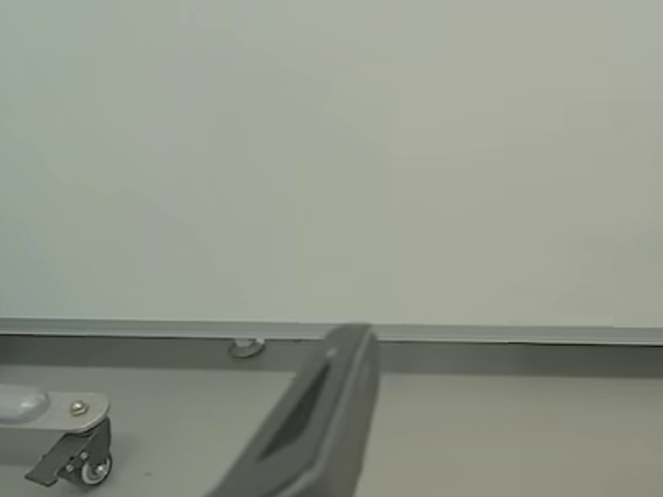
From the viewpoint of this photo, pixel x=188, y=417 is 34.1 inches away.
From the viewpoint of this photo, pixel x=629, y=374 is 31.0 inches away.
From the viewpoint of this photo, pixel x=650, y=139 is 24.7 inches away.
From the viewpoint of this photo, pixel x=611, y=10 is 23.0 inches away.
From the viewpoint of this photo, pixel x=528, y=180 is 26.6 inches away.
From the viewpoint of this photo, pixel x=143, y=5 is 27.1 inches away.
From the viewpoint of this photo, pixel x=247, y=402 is 34.2 inches away.
